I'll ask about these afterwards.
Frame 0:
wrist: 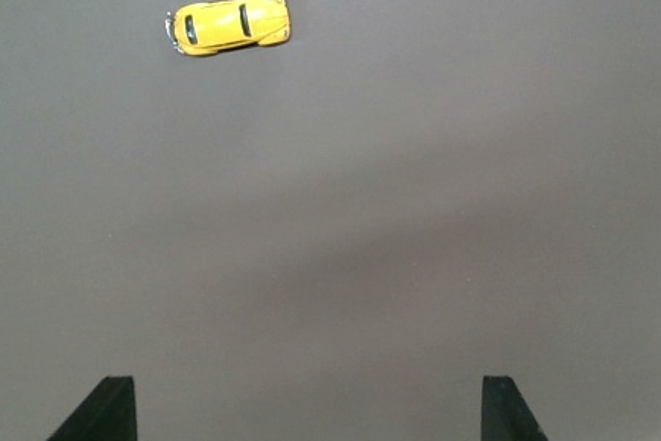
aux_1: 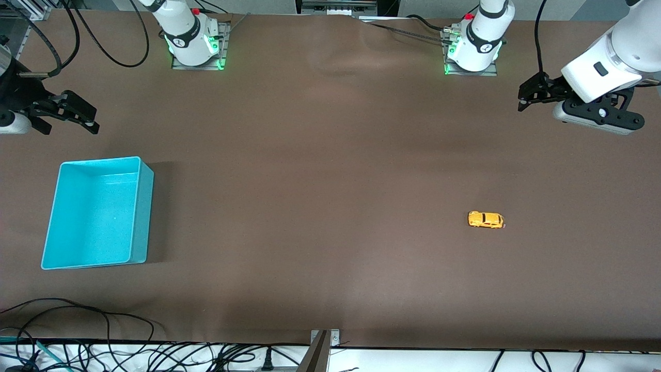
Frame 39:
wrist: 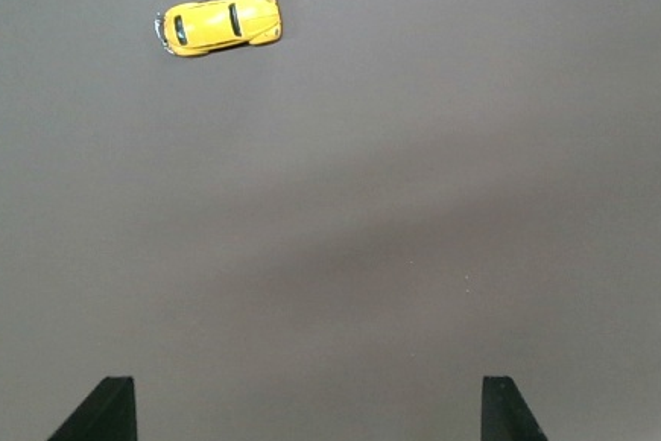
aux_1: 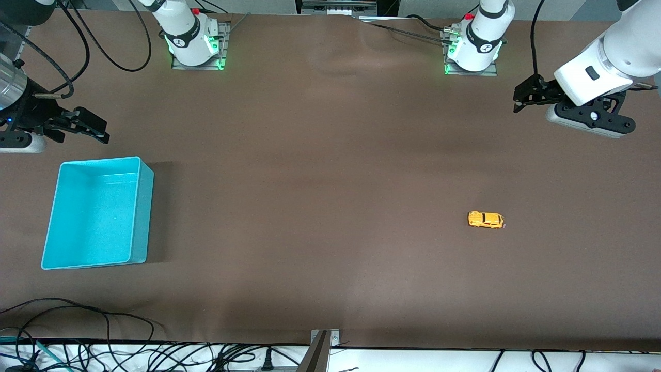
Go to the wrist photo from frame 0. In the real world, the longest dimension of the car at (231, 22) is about 12 cm.
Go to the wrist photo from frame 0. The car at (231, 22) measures 5 cm across.
